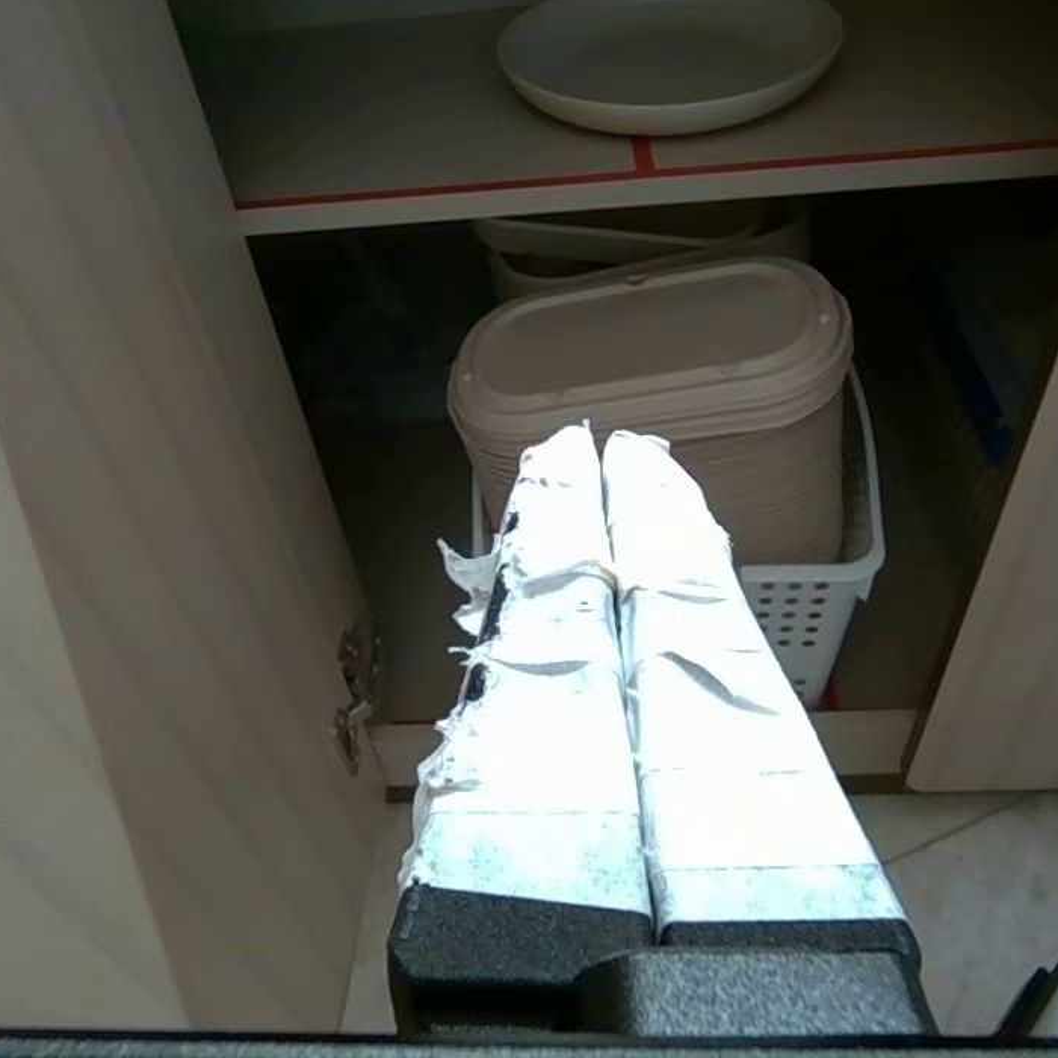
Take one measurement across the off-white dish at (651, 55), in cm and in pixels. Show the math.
Actual span ≈ 19.8 cm
Edges: (500, 65), (840, 44)
Span in pixels = sqrt((840 - 500)^2 + (65 - 44)^2) = 341 px
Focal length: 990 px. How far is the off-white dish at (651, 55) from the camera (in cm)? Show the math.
Depth = focal length * actual span / span in pixels = 990 * 19.8 / 341 = 57.5 cm
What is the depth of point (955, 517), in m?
0.77
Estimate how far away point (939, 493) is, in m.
0.79
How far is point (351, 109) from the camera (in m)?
0.61
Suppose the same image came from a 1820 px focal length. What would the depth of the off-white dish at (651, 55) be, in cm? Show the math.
Depth = focal length * actual span / span in pixels = 1820 * 19.8 / 341 = 105.7 cm
